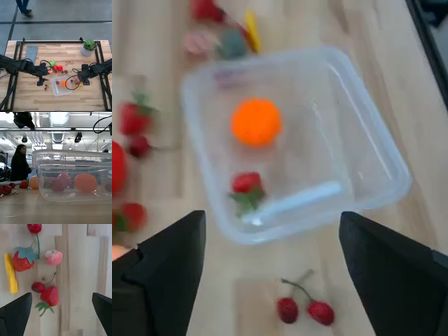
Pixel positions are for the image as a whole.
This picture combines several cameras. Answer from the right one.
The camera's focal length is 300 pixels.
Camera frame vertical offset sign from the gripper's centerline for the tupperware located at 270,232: Down
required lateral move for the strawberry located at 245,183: Left
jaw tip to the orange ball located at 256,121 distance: 20.0 centimeters
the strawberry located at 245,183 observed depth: 28.3 centimeters
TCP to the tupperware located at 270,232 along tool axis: 10.6 centimeters
